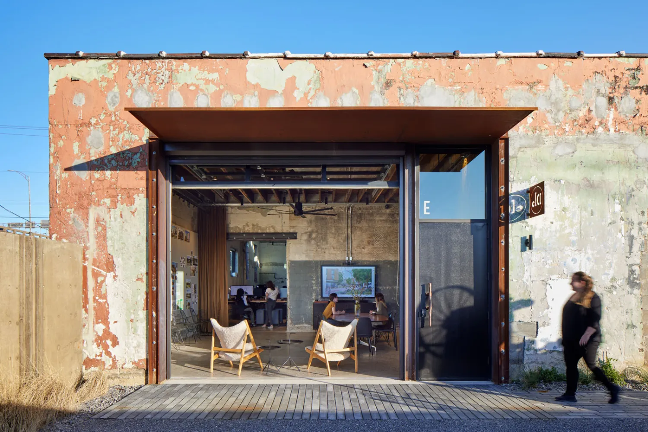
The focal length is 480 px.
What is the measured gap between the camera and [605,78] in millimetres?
5727

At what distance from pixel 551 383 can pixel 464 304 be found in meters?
1.29

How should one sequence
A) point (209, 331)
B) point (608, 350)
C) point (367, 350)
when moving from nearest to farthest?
point (608, 350) < point (367, 350) < point (209, 331)

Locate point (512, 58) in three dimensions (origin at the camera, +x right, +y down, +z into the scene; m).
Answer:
(2.27, -1.90, 5.74)

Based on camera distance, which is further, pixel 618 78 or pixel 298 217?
pixel 298 217

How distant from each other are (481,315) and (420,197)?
1.60 metres

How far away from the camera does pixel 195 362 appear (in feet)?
23.5

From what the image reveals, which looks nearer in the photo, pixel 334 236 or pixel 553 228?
pixel 553 228

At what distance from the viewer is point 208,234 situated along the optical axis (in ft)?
38.9

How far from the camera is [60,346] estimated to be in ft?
16.9

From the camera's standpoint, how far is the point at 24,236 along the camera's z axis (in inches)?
185

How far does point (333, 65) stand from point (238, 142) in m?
1.49

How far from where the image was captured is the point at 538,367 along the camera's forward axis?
555cm

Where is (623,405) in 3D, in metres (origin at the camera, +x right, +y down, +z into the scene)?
(3.03, 1.91, 4.82)

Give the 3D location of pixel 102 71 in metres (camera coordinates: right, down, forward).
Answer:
(-2.68, -1.75, 5.75)

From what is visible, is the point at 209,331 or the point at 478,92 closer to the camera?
the point at 478,92

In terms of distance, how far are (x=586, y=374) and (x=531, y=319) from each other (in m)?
0.87

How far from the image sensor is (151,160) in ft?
18.8

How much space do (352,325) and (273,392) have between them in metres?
1.64

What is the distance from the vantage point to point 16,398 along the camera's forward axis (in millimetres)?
4141

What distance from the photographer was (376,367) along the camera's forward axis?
22.1ft

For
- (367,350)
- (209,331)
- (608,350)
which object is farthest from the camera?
(209,331)

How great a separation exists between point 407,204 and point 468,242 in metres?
0.87
